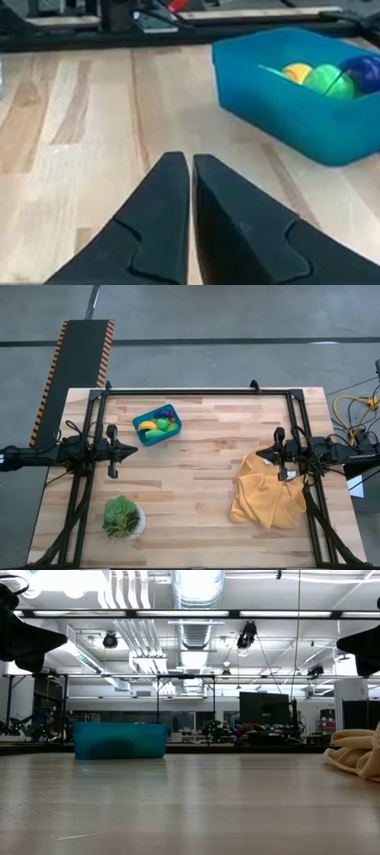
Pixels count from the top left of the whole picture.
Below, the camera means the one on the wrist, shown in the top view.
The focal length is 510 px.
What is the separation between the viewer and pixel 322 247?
0.229 feet

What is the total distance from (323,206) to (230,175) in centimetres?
33.0

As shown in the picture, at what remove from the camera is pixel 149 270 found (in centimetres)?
6.3

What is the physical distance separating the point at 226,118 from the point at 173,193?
0.458 m

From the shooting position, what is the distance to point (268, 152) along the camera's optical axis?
18.83 inches

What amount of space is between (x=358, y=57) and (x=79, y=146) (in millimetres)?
288

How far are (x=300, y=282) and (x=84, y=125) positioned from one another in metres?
0.477

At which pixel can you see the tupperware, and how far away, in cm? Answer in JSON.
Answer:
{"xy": [322, 127], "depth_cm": 44.2}

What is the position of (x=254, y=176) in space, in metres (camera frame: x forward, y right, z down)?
(0.442, 0.052, 0.027)

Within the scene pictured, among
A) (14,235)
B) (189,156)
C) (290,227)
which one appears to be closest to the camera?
(290,227)

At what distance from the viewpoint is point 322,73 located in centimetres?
51.1

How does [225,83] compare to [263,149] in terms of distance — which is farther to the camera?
[225,83]

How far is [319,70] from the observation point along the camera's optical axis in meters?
0.516

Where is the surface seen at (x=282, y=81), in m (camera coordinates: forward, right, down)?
(0.460, 0.081, -0.054)

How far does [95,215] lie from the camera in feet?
1.285

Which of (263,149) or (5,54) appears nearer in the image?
(263,149)

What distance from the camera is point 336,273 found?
6.4cm

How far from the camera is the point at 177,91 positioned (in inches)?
23.58
